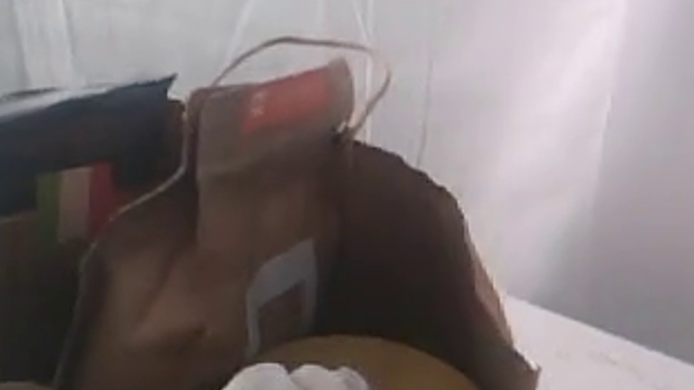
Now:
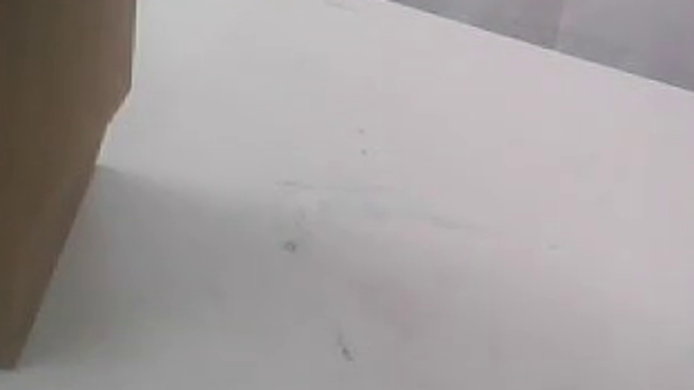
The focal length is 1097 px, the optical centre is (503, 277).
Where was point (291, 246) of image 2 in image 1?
out of view
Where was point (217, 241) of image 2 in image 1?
out of view
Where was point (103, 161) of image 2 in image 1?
out of view
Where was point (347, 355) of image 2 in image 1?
out of view
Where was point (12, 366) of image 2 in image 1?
out of view
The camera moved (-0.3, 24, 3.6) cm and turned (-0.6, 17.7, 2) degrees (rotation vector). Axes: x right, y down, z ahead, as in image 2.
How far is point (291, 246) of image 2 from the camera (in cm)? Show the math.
In image 1: out of view, so can't triangulate
Depth by eye ~ 46.9 cm
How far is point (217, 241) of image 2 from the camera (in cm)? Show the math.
In image 1: out of view, so can't triangulate
Depth by eye ~ 45.7 cm
